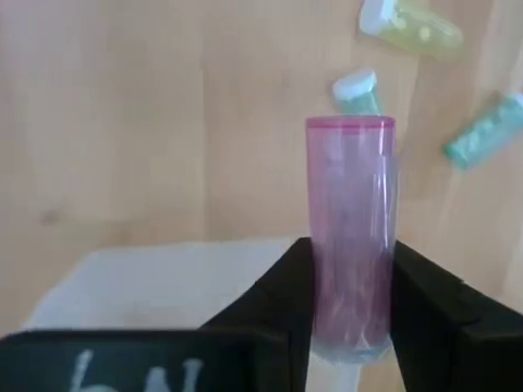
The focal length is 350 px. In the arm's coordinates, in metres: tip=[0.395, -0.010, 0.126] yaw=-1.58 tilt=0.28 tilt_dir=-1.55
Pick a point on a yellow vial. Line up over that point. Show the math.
Yellow vial: at (398, 21)
Going straight down, the gripper lands at: (267, 158)
Gap right in the picture: about 0.073 m
Gap up in the picture: about 0.081 m
Picture right, in the arm's axes = (cos(yaw), sin(yaw)) = (cos(-1.58), sin(-1.58)) = (-0.009, -1.000)
Picture up, in the arm's axes = (-sin(yaw), cos(yaw)) = (1.000, -0.009)
Move = gap right * picture right + gap up * picture up = 0.073 * (-0.009, -1.000) + 0.081 * (1.000, -0.009) = (0.080, -0.074) m
Goal = tip + move = (0.395, -0.010) + (0.080, -0.074) = (0.475, -0.084) m
Distance to move = sqrt(0.080^2 + (-0.074)^2) = 0.109 m
Lined up before moving (within 0.02 m)? 0.109 >= 0.02, so no
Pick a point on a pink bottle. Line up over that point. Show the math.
Pink bottle: at (352, 161)
Going straight down, the gripper lands at: (267, 158)
Gap right in the picture: about -0.004 m
Gap up in the picture: about 0.034 m
Picture right, in the arm's axes = (cos(yaw), sin(yaw)) = (cos(-1.58), sin(-1.58)) = (-0.009, -1.000)
Picture up, in the arm's axes = (-sin(yaw), cos(yaw)) = (1.000, -0.009)
Move = gap right * picture right + gap up * picture up = -0.004 * (-0.009, -1.000) + 0.034 * (1.000, -0.009) = (0.034, 0.004) m
Goal = tip + move = (0.395, -0.010) + (0.034, 0.004) = (0.429, -0.006) m
Distance to move = sqrt(0.034^2 + 0.004^2) = 0.034 m
Lined up before moving (within 0.02 m)? 0.034 >= 0.02, so no
